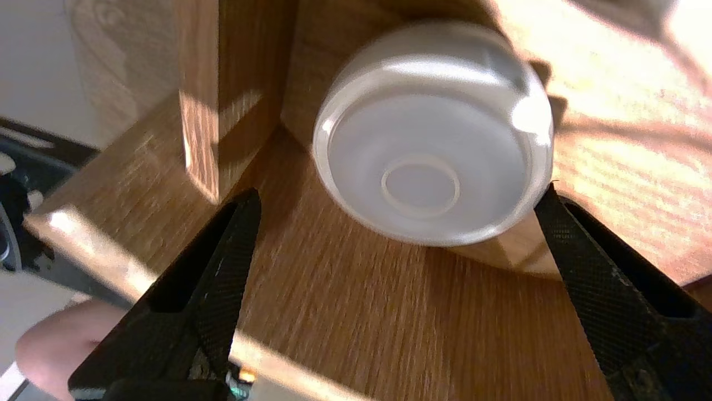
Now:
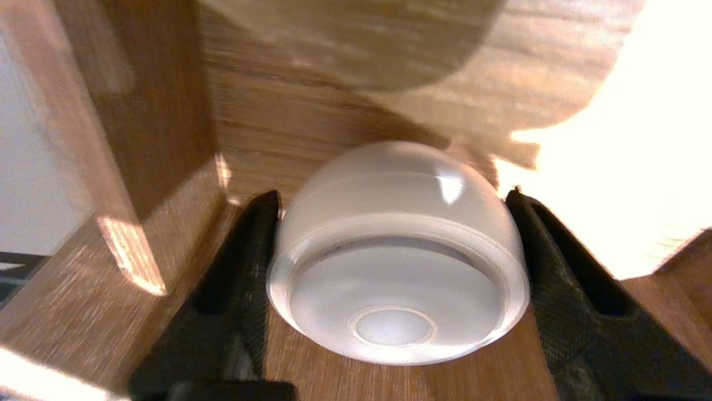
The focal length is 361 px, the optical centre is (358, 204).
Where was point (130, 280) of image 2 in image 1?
[190, 179]
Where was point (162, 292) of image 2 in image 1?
[216, 199]
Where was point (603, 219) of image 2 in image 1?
[649, 227]
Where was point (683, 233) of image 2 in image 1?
out of view
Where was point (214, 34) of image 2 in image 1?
out of view
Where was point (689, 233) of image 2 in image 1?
out of view
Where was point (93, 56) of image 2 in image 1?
out of view
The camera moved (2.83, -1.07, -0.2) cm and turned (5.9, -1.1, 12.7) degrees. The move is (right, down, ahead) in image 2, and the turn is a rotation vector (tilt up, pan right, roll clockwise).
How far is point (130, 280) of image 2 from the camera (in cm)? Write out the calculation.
Same point in image 1: (190, 179)
Lens distortion: small
Corrected for the turn = (190, 179) rotated by (-5.9, 1.1, -12.7) degrees = (200, 253)
Disparity in x = 200 − 130 = 70 px
Pixels from centre = 200 − 358 = -158 px
Depth = (focal length × move right − pixels from centre × move ahead) / disparity = (361 × 2.83 − (-158) × (-0.2)) / 70 = (1021.63 − 31.6) / 70 = 990.03 / 70 = 14.1 cm
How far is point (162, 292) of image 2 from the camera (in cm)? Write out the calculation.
Same point in image 1: (216, 199)
Lens distortion: small
Corrected for the turn = (216, 199) rotated by (-5.9, 1.1, -12.7) degrees = (229, 267)
Disparity in x = 229 − 162 = 67 px
Pixels from centre = 229 − 358 = -129 px
Depth = (focal length × move right − pixels from centre × move ahead) / disparity = (361 × 2.83 − (-129) × (-0.2)) / 67 = (1021.63 − 25.8) / 67 = 995.83 / 67 = 14.9 cm
